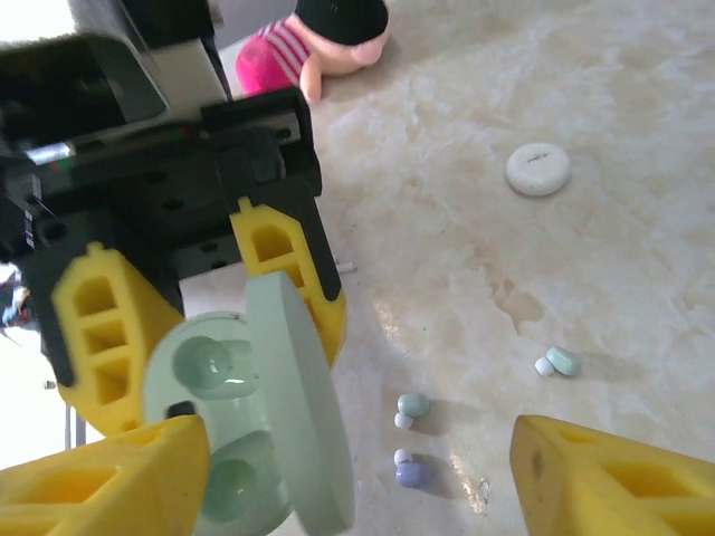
Prompt: whether the spot at pixel (143, 436) is farther from the viewer than the spot at pixel (664, 266)
Response: No

Prompt: What's the z-distance of the spot at pixel (451, 58) from the camera?
Response: 47.3 cm

Prompt: For my depth test, please say which of the spot at pixel (387, 366) and the spot at pixel (256, 496) is the farther object.
Response: The spot at pixel (387, 366)

Prompt: How far does the spot at pixel (411, 252) lie from the point of view of this shot?
Response: 36.8 cm

